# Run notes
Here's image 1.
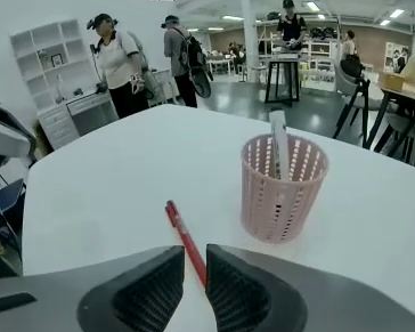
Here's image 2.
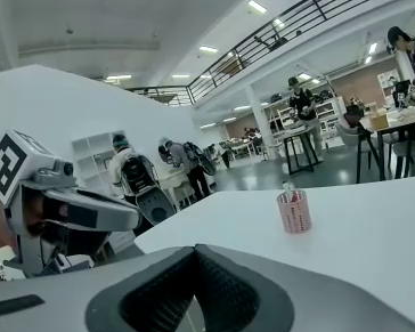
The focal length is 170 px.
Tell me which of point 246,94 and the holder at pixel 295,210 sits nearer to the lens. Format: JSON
{"answer": "holder at pixel 295,210"}
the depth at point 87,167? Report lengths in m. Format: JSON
{"answer_m": 2.43}
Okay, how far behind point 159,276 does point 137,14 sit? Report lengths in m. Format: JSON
{"answer_m": 3.63}
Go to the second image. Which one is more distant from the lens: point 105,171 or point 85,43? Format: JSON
{"answer": "point 85,43"}
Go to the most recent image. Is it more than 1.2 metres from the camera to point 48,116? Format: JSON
{"answer": true}
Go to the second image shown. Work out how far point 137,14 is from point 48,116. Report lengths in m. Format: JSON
{"answer_m": 4.00}
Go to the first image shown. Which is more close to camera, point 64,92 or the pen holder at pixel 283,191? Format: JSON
{"answer": "pen holder at pixel 283,191"}
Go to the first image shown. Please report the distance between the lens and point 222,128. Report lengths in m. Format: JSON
{"answer_m": 0.46}
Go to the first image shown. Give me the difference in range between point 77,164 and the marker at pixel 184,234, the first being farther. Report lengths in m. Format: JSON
{"answer_m": 0.19}
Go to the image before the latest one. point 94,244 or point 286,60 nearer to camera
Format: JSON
{"answer": "point 94,244"}
